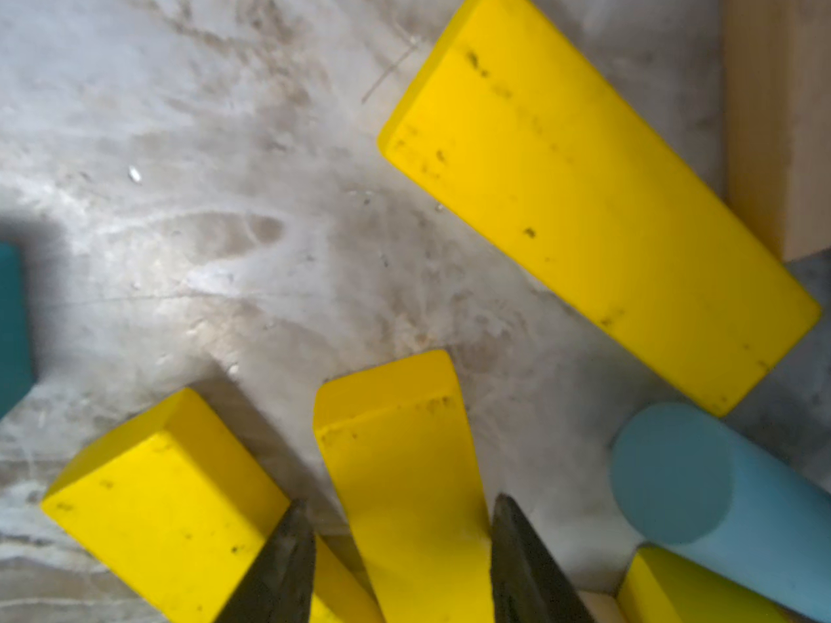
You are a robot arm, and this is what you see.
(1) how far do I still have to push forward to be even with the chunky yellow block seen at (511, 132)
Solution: approximately 0.9 cm
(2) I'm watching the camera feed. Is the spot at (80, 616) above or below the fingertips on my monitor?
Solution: below
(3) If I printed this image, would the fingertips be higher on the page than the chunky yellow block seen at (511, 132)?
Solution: no
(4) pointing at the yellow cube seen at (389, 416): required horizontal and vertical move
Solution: 0.3 cm to the left, then 2.7 cm up
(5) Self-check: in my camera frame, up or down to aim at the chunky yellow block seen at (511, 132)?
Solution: up
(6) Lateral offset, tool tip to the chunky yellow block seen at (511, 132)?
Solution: 1.6 cm to the right
